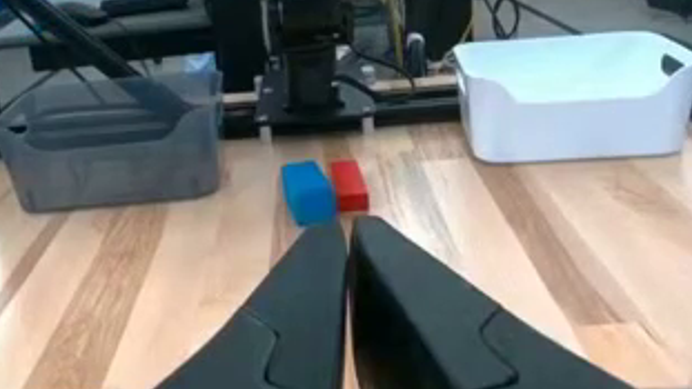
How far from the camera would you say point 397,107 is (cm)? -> about 77 centimetres
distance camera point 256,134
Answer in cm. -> about 77 centimetres
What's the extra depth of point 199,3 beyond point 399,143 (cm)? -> about 48 centimetres
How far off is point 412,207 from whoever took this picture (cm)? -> about 59 centimetres
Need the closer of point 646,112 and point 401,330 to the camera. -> point 401,330
